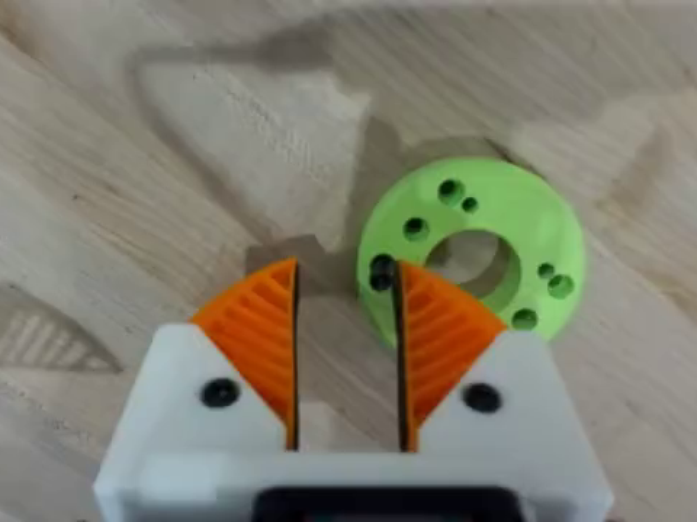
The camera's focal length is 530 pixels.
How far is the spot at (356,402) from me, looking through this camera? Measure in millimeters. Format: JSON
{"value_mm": 251}
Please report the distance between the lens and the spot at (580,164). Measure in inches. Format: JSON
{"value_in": 8.5}
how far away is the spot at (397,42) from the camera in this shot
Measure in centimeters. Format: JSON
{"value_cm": 20.2}
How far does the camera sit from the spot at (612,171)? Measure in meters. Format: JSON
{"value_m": 0.216}
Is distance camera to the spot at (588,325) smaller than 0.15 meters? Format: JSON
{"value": false}
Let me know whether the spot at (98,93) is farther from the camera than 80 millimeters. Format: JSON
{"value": true}
